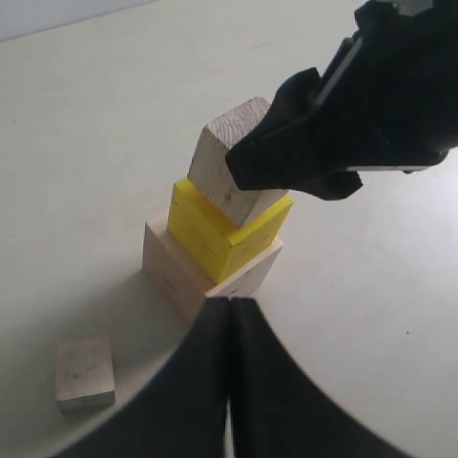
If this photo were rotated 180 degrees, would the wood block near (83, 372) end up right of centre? Yes
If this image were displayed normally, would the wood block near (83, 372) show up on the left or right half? Left
